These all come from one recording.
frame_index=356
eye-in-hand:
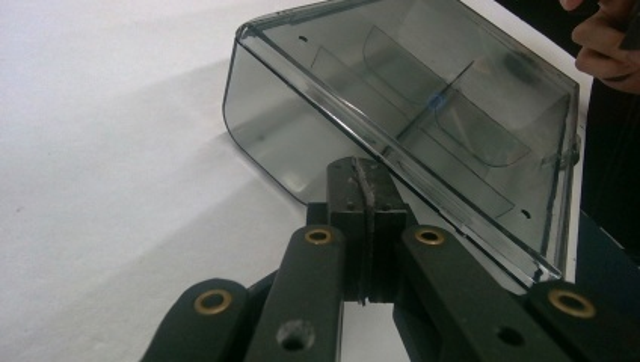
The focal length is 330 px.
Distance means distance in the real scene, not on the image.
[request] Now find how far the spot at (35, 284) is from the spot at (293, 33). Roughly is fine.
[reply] 5 in.
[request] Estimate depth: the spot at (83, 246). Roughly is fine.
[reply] 4 in.
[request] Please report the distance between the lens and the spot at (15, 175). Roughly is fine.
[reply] 4 in.
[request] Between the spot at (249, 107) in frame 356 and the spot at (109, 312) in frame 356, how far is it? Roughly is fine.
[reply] 3 in.
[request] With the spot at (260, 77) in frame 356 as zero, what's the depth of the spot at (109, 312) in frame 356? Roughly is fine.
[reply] -1 in.
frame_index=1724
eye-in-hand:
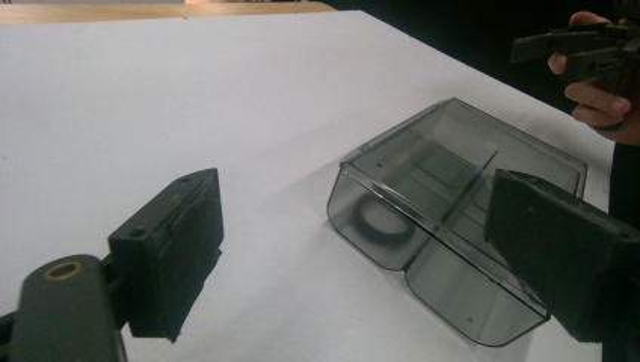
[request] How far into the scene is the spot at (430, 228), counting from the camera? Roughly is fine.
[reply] 7 in.
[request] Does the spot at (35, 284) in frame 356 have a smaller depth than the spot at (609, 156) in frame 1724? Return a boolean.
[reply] True
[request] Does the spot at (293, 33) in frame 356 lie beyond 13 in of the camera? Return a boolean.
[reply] False
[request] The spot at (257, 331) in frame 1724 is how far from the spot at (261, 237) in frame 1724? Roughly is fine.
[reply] 2 in.
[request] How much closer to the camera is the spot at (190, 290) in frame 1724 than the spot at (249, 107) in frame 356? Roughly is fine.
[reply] 2 in.
